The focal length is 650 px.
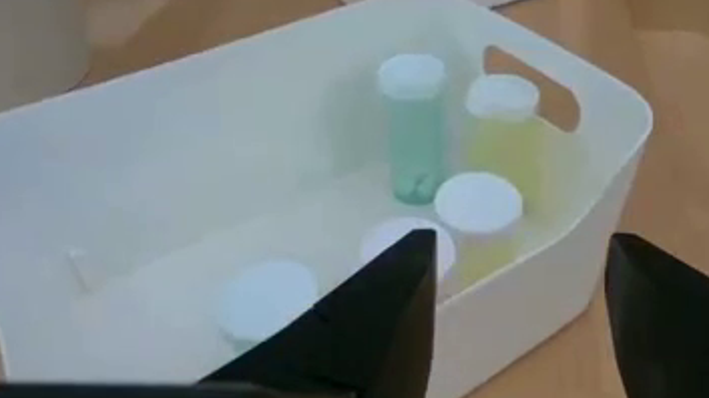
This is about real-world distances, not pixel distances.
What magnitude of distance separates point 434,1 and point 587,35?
16.6 centimetres

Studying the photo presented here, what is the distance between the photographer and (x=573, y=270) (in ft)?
0.70

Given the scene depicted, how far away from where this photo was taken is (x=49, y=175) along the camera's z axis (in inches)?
9.81

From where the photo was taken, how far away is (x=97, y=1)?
1.661ft

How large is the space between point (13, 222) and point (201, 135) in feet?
0.23

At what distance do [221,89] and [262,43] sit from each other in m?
0.02

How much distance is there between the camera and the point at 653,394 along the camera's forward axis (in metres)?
0.08

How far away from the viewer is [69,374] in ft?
0.81

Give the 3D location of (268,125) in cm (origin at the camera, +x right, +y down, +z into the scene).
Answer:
(-3.5, -3.1, 28.1)

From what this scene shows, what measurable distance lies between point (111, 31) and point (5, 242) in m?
0.26

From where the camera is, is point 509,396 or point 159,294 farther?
point 159,294

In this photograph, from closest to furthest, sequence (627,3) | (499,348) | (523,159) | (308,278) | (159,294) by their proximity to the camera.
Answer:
1. (308,278)
2. (499,348)
3. (523,159)
4. (159,294)
5. (627,3)

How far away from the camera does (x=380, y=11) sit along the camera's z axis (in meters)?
0.28

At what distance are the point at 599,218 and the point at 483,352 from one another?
2.29 inches

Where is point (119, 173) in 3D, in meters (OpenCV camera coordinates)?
(-0.087, -0.010, 0.262)

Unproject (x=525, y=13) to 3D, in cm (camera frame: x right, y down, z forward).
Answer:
(11.8, -12.8, 43.0)

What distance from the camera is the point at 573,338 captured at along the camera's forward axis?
233 mm

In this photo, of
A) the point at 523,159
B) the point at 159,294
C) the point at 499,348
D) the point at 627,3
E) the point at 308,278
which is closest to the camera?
the point at 308,278

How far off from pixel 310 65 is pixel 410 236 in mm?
186

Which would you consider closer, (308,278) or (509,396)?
(308,278)

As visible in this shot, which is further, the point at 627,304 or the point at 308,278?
the point at 308,278

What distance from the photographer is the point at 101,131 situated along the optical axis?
0.25 metres

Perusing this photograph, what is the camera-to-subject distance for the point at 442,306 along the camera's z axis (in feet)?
0.61
